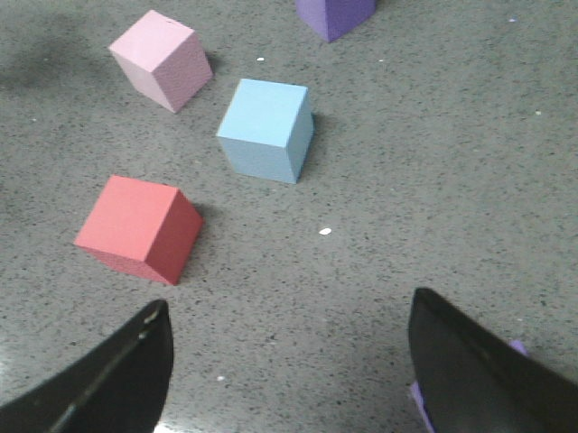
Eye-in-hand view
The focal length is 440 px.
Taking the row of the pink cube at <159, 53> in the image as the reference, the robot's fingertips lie below it.
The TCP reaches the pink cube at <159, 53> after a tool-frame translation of 12 centimeters to the left, 6 centimeters up and 33 centimeters forward.
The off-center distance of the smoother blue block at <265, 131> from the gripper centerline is 2 centimeters to the left.
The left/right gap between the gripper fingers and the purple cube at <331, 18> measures 4 centimeters to the right.
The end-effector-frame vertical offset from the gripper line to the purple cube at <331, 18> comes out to 9 centimeters up.
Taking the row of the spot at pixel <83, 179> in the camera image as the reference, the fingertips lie below it.
